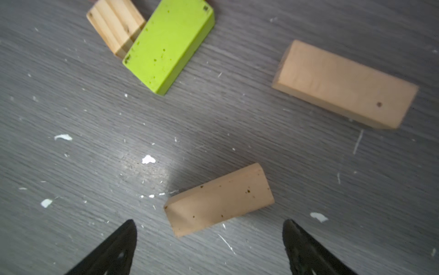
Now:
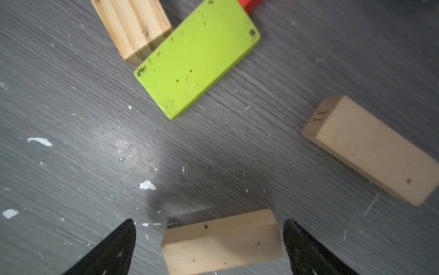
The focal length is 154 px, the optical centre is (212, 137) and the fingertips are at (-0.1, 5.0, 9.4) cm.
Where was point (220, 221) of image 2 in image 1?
[214, 180]
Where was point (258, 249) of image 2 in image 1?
[249, 197]
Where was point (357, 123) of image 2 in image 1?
[312, 61]
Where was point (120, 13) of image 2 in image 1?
[107, 20]
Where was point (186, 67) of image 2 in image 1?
[160, 48]
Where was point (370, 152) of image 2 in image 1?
[332, 85]
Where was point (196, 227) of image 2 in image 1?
[193, 189]
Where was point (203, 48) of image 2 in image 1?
[171, 30]
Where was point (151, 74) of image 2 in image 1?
[135, 59]
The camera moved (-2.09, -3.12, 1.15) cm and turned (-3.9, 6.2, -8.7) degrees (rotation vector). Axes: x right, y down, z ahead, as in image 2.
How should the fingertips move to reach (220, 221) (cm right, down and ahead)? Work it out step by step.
Match in image 1: (214, 180)
Lens distortion: small
Corrected for the turn = (214, 180) rotated by (3.9, -6.2, 8.7) degrees = (192, 168)
Parallax in y = 168 - 221 = -53 px
Pixels from centre = 168 - 137 = 31 px
Depth = (focal length * move down - pixels from centre * move ahead) / parallax = (154 * (-3.12) - 31 * 1.15) / (-53) = (-480.48 - 35.65) / (-53) = -516.13 / (-53) = 9.7 cm
Right of the camera ≈ 0.5 cm
Down from the camera ≈ 5.0 cm
From the fingertips = (right, down, depth) - fingertips = (0.5, 5.0, 9.7) - (-0.1, 5.0, 9.4) = (0.6, 0.0, 0.3) cm
Is that point where the fingertips would close? yes
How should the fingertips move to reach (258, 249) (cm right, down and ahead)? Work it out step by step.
Match in image 1: (249, 197)
Lens distortion: small
Corrected for the turn = (249, 197) rotated by (3.9, -6.2, 8.7) degrees = (223, 188)
Parallax in y = 188 - 249 = -61 px
Pixels from centre = 188 - 137 = 51 px
Depth = (focal length * move down - pixels from centre * move ahead) / parallax = (154 * (-3.12) - 51 * 1.15) / (-61) = (-480.48 - 58.65) / (-61) = -539.13 / (-61) = 8.8 cm
Right of the camera ≈ 2.6 cm
Down from the camera ≈ 6.0 cm
From the fingertips = (right, down, depth) - fingertips = (2.6, 6.0, 8.8) - (-0.1, 5.0, 9.4) = (2.7, 1.0, -0.6) cm
Is that point where the fingertips would close? maybe
